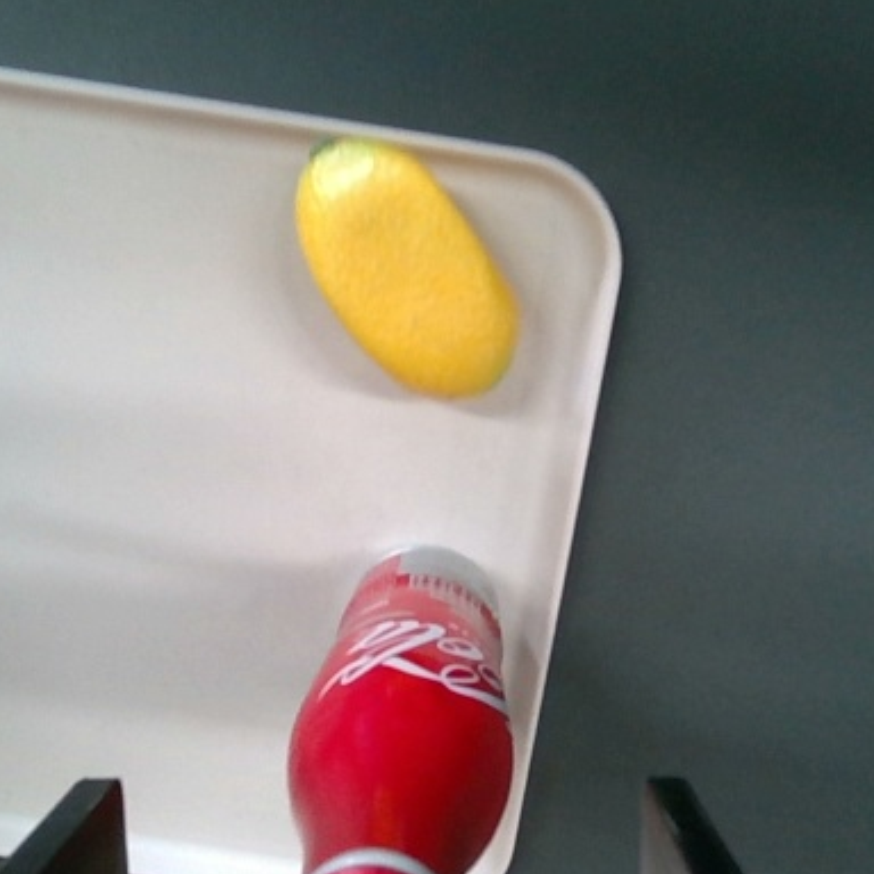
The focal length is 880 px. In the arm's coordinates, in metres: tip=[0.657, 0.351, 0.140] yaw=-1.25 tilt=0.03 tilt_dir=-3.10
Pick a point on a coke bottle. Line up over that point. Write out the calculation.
Coke bottle: at (401, 765)
Going straight down, the gripper lands at: (377, 773)
Offset right in the image ~ 0.004 m
Offset up in the image ~ -0.001 m
Image right, in the arm's axes = (cos(yaw), sin(yaw)) = (cos(-1.25), sin(-1.25)) = (0.315, -0.949)
Image up, in the arm's axes = (-sin(yaw), cos(yaw)) = (0.949, 0.315)
Move = offset right * image right + offset up * image up = 0.004 * (0.315, -0.949) + (-0.001) * (0.949, 0.315) = (0.000, -0.004) m
Goal = tip + move = (0.657, 0.351) + (0.000, -0.004) = (0.657, 0.347) m
Distance to move = sqrt(0.000**2 + (-0.004)**2) = 0.004 m
Lined up to begin with (within 0.02 m)? 0.004 < 0.02, so yes
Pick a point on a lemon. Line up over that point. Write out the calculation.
Lemon: at (406, 267)
Going straight down, the gripper lands at: (377, 773)
Offset right in the image ~ 0.004 m
Offset up in the image ~ 0.100 m
Image right, in the arm's axes = (cos(yaw), sin(yaw)) = (cos(-1.25), sin(-1.25)) = (0.315, -0.949)
Image up, in the arm's axes = (-sin(yaw), cos(yaw)) = (0.949, 0.315)
Move = offset right * image right + offset up * image up = 0.004 * (0.315, -0.949) + 0.100 * (0.949, 0.315) = (0.096, 0.028) m
Goal = tip + move = (0.657, 0.351) + (0.096, 0.028) = (0.753, 0.379) m
Distance to move = sqrt(0.096**2 + 0.028**2) = 0.100 m
Lined up to begin with (within 0.02 m)? 0.100 >= 0.02, so no
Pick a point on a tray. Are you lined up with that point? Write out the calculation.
Tray: at (33, 449)
Going straight down, the gripper lands at: (377, 773)
Offset right in the image ~ -0.127 m
Offset up in the image ~ 0.046 m
Image right, in the arm's axes = (cos(yaw), sin(yaw)) = (cos(-1.25), sin(-1.25)) = (0.315, -0.949)
Image up, in the arm's axes = (-sin(yaw), cos(yaw)) = (0.949, 0.315)
Move = offset right * image right + offset up * image up = -0.127 * (0.315, -0.949) + 0.046 * (0.949, 0.315) = (0.004, 0.135) m
Goal = tip + move = (0.657, 0.351) + (0.004, 0.135) = (0.661, 0.486) m
Distance to move = sqrt(0.004**2 + 0.135**2) = 0.135 m
Lined up (within 0.02 m)? 0.135 >= 0.02, so no
